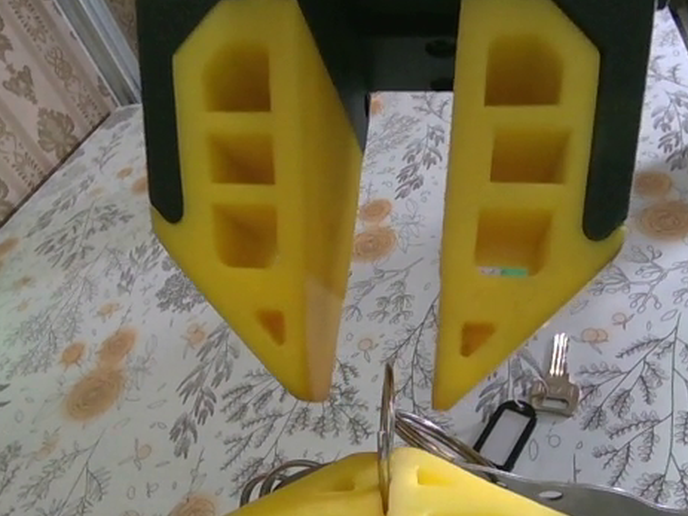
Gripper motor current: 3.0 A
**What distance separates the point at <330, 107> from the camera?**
4.2 in

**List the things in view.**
Yellow and black gripper fingers, metal rings, a key, a black-framed tag, a flat metal piece, a floral table covering

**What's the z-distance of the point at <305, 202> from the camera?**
3.5 in

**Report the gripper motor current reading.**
The gripper motor current is 3.0 A.

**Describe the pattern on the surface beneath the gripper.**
It has grey leafy sprigs and orange flowers on a pale background.

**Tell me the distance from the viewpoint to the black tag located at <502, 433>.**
11.3 in

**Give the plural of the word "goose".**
Geese

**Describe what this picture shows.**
Yellow and black gripper fingers hang over a table with a floral covering, where another yellow gripper tip is near some metal rings, a key and a black-framed tag.

